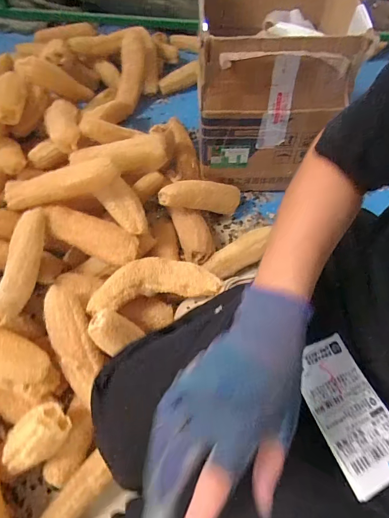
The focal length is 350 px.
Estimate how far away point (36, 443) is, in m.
0.546
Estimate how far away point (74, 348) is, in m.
0.596
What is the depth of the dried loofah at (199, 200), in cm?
83.2
